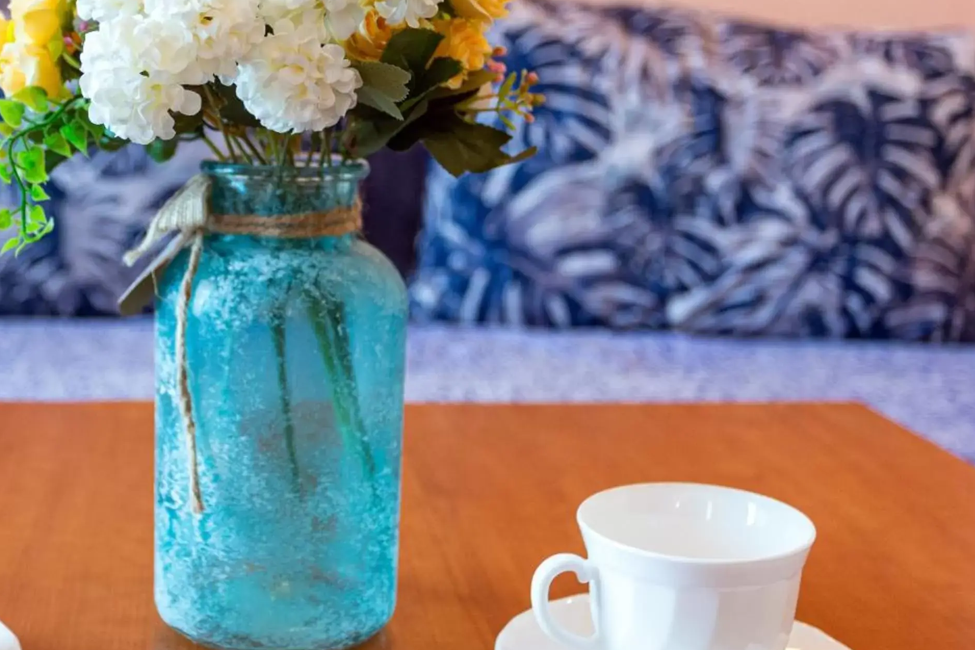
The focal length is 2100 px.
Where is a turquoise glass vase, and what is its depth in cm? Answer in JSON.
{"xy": [281, 420], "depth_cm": 83.6}
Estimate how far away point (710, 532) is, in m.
0.85
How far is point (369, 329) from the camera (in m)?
0.85
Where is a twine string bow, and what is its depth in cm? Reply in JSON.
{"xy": [189, 236], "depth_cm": 84.7}
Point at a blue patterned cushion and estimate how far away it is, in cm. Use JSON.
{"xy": [724, 181], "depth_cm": 179.9}
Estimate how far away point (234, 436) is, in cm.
84.0
